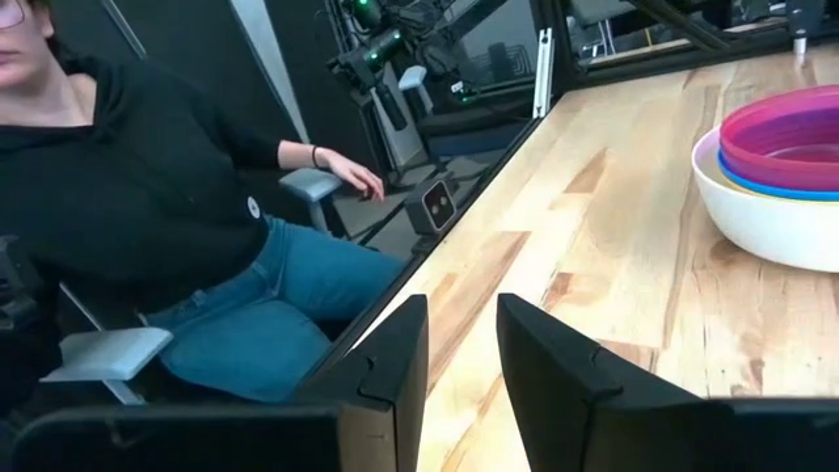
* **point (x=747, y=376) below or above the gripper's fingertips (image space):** Below.
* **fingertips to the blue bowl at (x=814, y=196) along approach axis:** 0.137 meters.
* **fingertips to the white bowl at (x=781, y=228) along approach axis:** 0.140 meters.
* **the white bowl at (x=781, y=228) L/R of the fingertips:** Right.
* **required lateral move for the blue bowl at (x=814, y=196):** Right.
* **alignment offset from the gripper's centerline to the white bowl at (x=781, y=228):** 0.198 meters right, 0.026 meters down.
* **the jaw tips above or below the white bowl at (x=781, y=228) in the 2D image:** Below.
